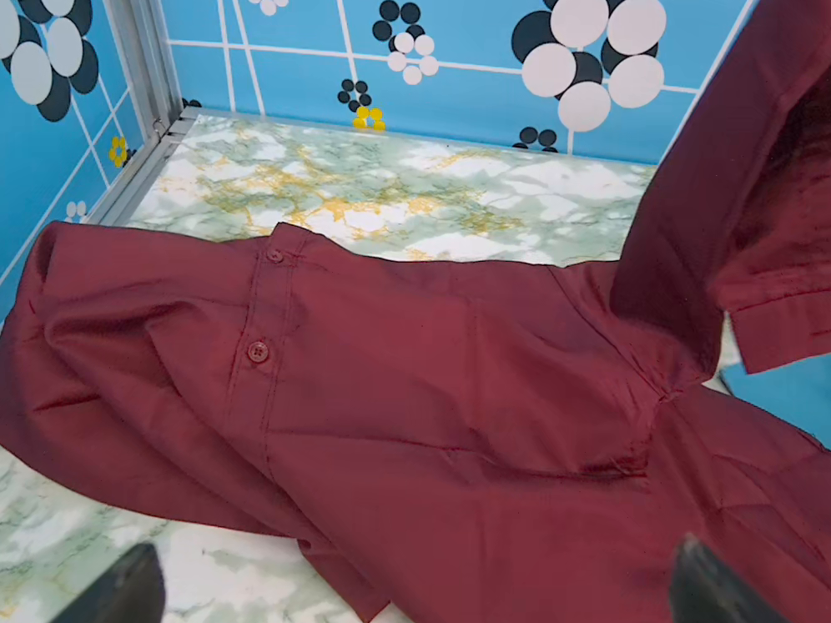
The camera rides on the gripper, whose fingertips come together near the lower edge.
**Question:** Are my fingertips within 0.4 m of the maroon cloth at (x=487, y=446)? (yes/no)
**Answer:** yes

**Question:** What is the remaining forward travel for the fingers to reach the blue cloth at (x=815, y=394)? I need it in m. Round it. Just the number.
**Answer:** 0.26

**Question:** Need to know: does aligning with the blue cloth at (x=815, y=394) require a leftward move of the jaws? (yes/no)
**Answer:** no

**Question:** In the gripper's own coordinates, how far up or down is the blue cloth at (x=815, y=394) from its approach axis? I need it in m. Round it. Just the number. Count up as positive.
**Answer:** -0.19

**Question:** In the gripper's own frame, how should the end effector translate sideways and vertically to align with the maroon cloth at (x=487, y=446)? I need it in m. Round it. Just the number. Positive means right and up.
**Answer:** [0.05, -0.15]

